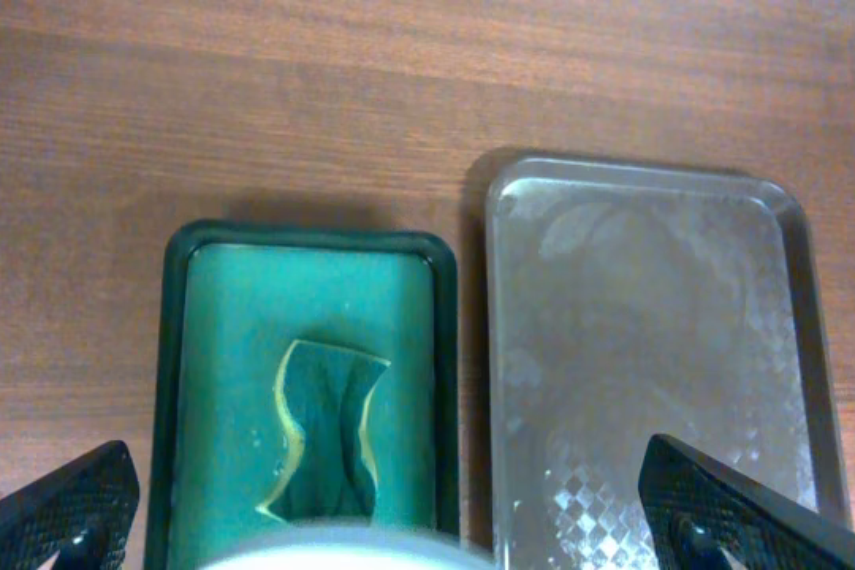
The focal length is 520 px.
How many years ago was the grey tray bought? Can't tell from the photo
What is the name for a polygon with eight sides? An octagon
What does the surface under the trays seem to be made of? It seems to be made of wood, or something with a wood-grain finish.
how far do the fingers have to go forward to get to the green sponge at 320,426
Give it in mm. No need to be exact. Use a full sentence. Looking down the gripper's axis, the fingertips are behind the green sponge at 320,426 by 185mm.
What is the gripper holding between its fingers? Nothing
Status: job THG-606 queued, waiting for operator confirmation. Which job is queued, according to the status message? THG-606
